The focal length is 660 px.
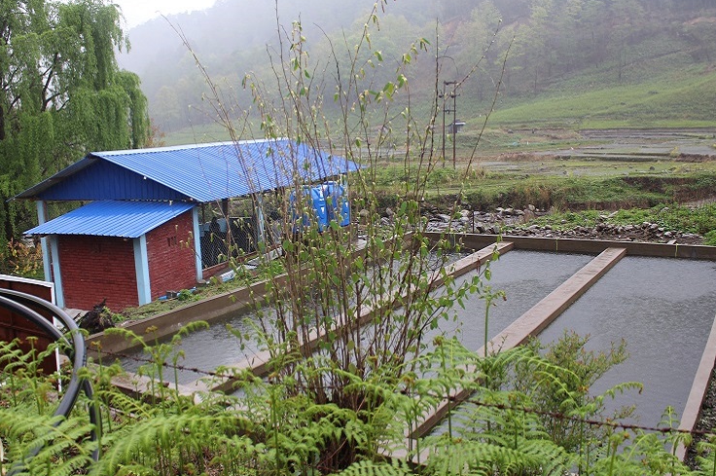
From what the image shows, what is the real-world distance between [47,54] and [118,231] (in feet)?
26.6

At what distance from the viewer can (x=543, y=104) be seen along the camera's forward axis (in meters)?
71.4

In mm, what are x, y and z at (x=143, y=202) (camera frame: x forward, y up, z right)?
(14582, 778, -4764)

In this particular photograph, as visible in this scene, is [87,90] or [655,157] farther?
[655,157]

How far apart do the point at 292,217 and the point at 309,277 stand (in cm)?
56

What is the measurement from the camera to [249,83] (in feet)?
14.6

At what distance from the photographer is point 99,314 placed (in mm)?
10185

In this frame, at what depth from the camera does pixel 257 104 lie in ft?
14.6

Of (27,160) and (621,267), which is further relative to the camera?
(27,160)

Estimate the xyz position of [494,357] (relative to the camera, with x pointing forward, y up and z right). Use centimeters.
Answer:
(347, -63, 72)

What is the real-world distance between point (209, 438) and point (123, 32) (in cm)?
1930

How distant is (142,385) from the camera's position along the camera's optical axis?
709 centimetres

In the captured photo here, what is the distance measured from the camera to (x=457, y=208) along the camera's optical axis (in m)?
4.42

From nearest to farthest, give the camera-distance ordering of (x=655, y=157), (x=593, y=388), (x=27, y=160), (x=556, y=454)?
(x=556, y=454)
(x=593, y=388)
(x=27, y=160)
(x=655, y=157)

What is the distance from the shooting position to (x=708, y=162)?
102ft

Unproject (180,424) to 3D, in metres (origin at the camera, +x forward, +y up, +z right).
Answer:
(2.34, -0.67, -0.63)

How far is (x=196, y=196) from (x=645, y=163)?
1032 inches

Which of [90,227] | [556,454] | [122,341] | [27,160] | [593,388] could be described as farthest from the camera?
[27,160]

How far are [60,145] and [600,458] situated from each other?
18121 millimetres

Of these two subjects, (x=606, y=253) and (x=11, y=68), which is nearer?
(x=606, y=253)

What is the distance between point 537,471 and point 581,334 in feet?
22.7

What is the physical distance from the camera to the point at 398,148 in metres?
4.86

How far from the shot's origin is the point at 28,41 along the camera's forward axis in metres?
17.2
